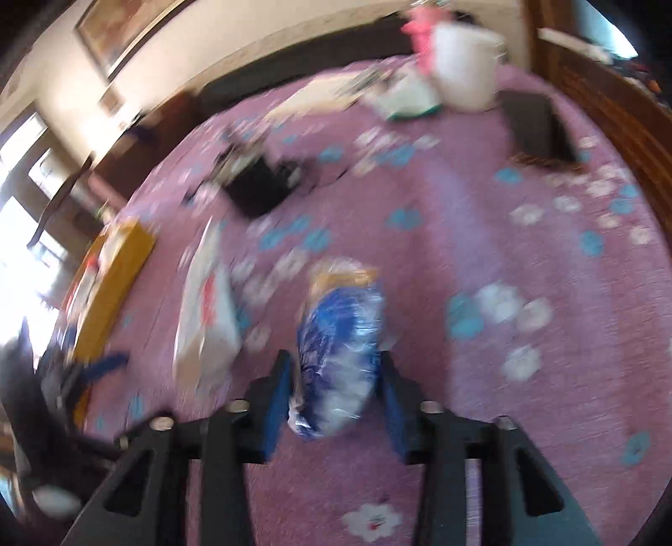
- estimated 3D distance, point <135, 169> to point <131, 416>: 152 centimetres
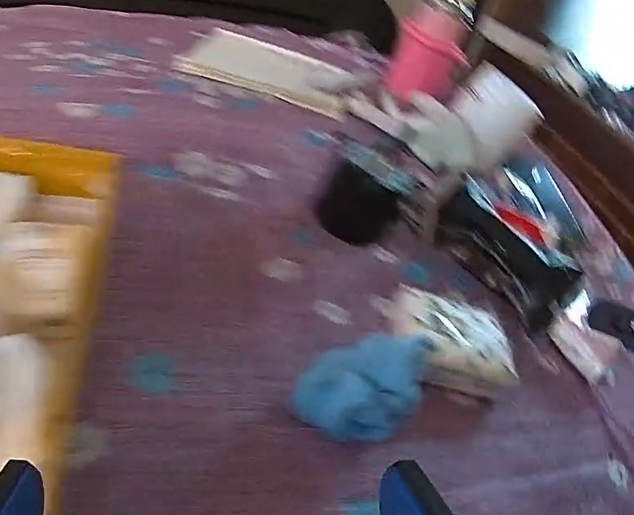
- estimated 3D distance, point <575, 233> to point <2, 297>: 55 centimetres
